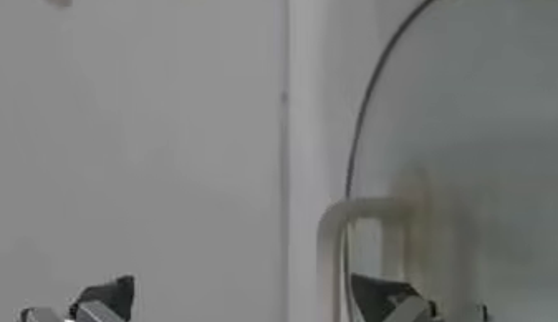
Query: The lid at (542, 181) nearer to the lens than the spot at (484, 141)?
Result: Yes.
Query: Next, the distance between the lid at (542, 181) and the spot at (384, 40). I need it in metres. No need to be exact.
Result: approx 0.16 m
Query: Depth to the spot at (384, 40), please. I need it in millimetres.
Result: Its depth is about 346 mm.
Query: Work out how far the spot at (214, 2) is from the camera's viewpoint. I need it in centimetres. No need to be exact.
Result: Around 57 cm.
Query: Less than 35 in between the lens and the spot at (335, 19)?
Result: Yes.
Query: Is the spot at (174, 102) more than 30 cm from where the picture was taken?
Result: Yes.
